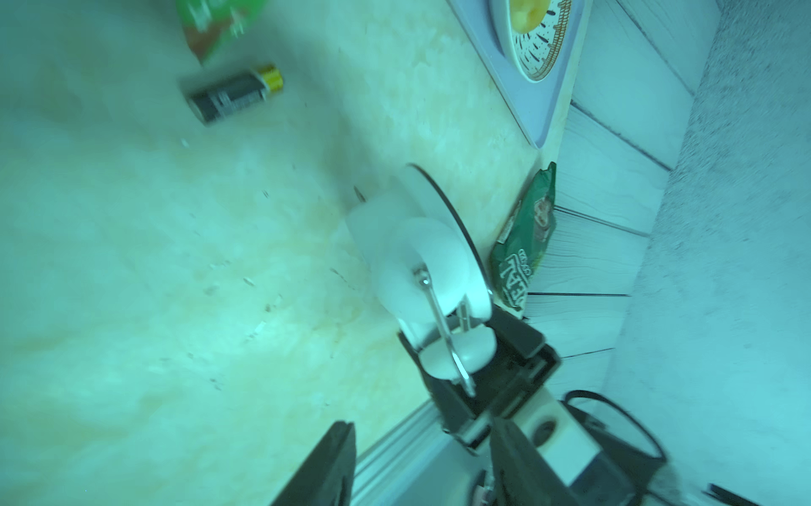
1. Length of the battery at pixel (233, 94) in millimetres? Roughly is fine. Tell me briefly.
I'd say 49 mm.
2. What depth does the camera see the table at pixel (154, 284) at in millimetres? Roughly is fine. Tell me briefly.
The camera is 151 mm from the table at pixel (154, 284).
